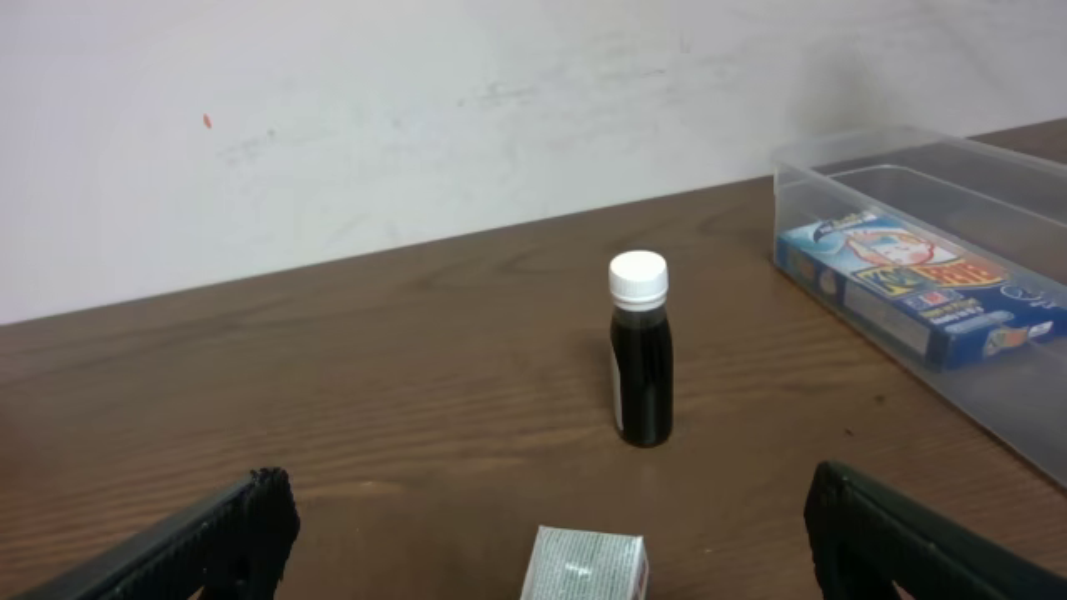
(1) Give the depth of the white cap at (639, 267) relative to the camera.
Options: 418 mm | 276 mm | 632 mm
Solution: 276 mm
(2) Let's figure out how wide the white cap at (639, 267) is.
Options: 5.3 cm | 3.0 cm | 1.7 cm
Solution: 3.0 cm
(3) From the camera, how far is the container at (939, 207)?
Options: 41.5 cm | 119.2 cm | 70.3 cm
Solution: 41.5 cm
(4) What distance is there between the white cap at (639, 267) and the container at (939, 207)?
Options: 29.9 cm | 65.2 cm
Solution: 29.9 cm
